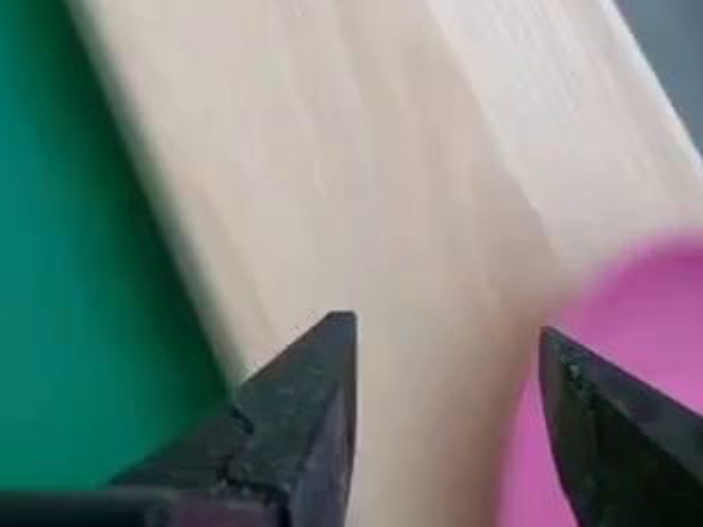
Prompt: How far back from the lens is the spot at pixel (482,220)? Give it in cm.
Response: Maybe 21.0 centimeters.

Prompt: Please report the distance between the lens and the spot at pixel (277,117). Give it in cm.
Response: About 18.9 centimeters.

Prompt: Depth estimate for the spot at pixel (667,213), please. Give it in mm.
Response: 249 millimeters.

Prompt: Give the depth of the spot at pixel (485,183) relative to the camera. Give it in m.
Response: Roughly 0.215 meters.

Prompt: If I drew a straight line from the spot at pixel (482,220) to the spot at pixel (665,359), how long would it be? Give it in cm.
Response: It's about 7.2 centimeters.

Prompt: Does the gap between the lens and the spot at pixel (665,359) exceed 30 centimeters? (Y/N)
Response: N

